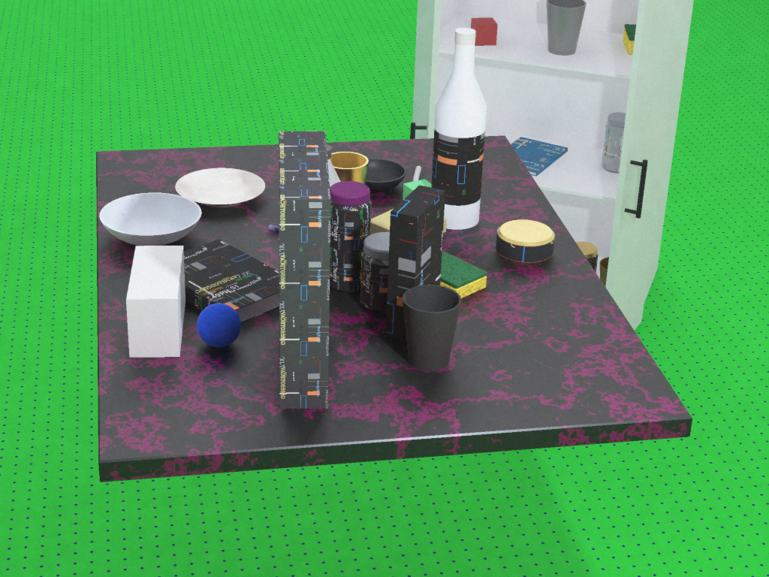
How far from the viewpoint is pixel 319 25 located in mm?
5359

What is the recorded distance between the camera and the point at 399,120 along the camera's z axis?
4536 millimetres

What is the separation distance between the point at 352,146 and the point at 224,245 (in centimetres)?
48.0

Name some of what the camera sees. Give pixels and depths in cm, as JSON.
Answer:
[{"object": "box", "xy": [156, 301], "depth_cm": 179.8}, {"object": "ball", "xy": [218, 325], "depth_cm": 182.9}]

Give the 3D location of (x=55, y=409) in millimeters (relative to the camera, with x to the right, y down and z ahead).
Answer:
(-690, 253, 3019)

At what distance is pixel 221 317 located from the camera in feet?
6.010

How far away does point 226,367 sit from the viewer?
1.820 metres

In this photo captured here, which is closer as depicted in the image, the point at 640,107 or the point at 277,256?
the point at 277,256

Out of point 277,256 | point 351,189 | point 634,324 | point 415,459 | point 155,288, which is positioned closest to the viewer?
point 155,288

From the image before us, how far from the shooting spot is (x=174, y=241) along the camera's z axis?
2.131 m

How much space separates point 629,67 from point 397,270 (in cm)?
155.1

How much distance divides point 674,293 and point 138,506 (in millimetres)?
1502

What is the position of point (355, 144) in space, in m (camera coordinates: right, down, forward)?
(-0.050, -0.248, 2.484)

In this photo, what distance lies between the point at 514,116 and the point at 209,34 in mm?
1931

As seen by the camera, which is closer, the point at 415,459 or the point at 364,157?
the point at 364,157

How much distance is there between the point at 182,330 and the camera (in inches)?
74.36

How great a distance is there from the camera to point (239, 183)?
2.306m

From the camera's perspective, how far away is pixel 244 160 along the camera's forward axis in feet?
7.901
